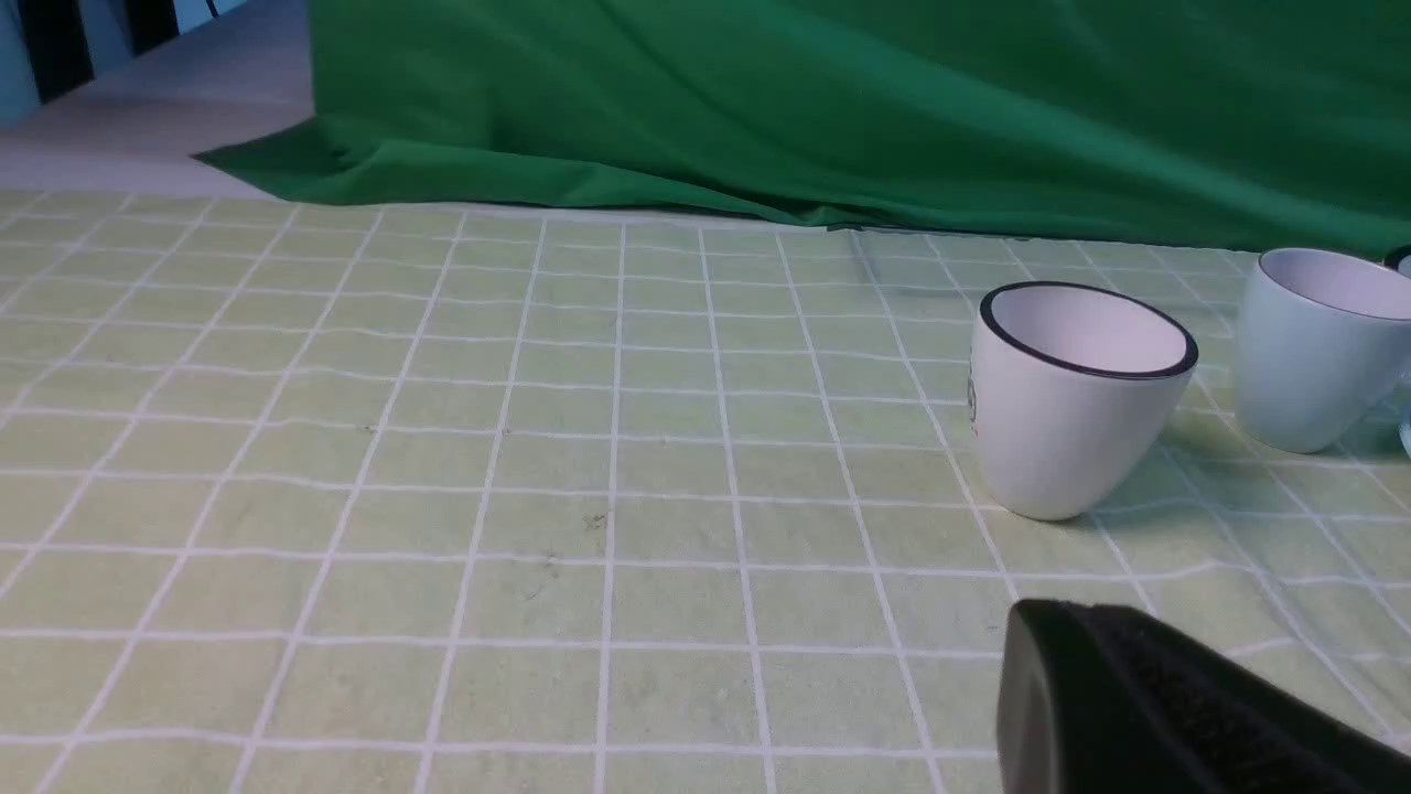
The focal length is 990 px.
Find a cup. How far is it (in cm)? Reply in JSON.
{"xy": [1312, 347], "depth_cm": 41.5}
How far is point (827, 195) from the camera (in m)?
0.635
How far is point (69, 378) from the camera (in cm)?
41.5
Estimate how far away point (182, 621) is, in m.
0.307
